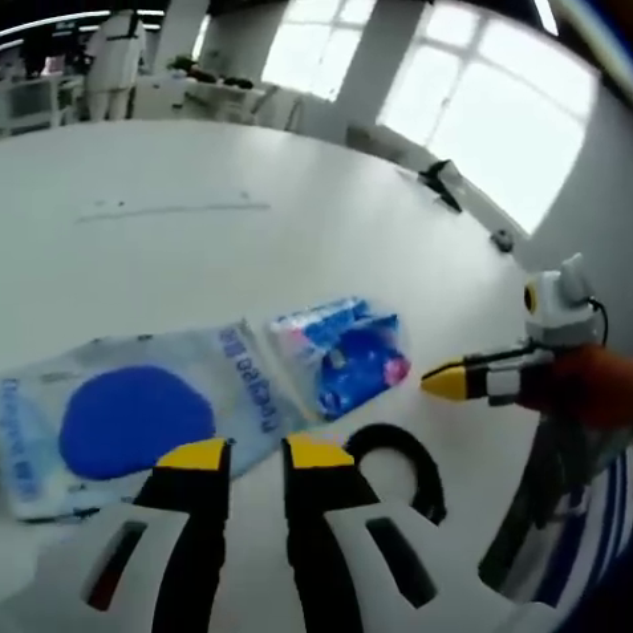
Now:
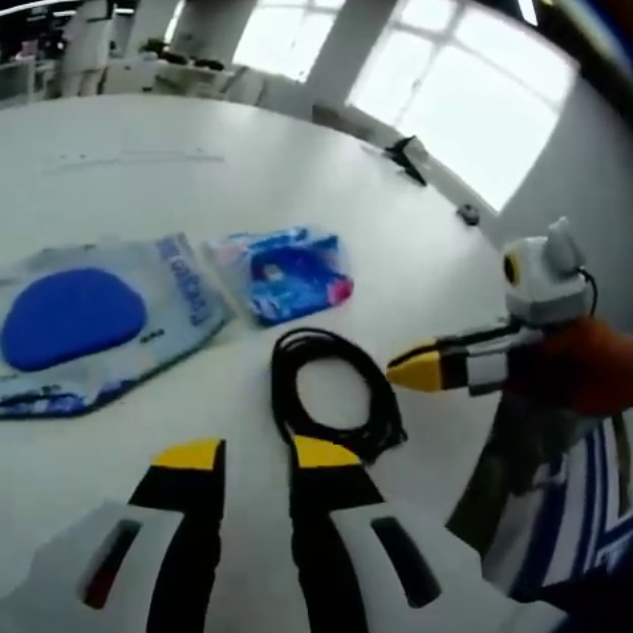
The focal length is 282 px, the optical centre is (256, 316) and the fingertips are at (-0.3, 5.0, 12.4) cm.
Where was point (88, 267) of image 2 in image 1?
[146, 364]
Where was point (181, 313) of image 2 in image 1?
[251, 420]
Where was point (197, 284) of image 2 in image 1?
[266, 389]
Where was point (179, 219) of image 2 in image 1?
[235, 293]
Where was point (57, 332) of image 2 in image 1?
[123, 442]
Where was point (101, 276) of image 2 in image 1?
[162, 376]
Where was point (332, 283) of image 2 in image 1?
[389, 362]
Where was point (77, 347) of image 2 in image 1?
[148, 458]
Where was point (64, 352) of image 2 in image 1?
[134, 462]
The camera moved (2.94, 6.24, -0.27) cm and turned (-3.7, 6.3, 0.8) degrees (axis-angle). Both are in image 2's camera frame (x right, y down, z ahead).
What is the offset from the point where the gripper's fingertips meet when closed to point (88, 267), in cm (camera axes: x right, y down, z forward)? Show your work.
In image 1: (146, 364)
Lens distortion: too large to triangulate
Estimated depth ≈ 19.0 cm
Right of the camera ≈ -13.2 cm
Down from the camera ≈ -3.8 cm
From the fingertips = (right, down, depth) − fingertips = (-13.2, -3.8, 19.0) − (-0.3, 5.0, 12.4) = (-12.9, -8.8, 6.6) cm
Is that point where the fingertips would close? no
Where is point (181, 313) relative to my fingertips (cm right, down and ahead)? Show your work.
In image 1: (251, 420)
Lens distortion: small
Without the rotation = (251, 420) rotated by (3.7, -6.3, -0.8) degrees = (222, 401)
Shift in y = 401 − 313 = 88 px
Pixels from centre = 401 − 316 = 85 px
Depth = (focal length × move down − pixels from centre × move ahead) / shift = (282 × 6.24 − 85 × (-0.27)) / 88 = (1759.68 − (-22.95)) / 88 = 1782.63 / 88 = 20.3 cm
Right of the camera ≈ -5.6 cm
Down from the camera ≈ -0.2 cm
From the fingertips = (right, down, depth) − fingertips = (-5.6, -0.2, 20.3) − (-0.3, 5.0, 12.4) = (-5.3, -5.2, 7.9) cm
Is that point where the fingertips would close? no
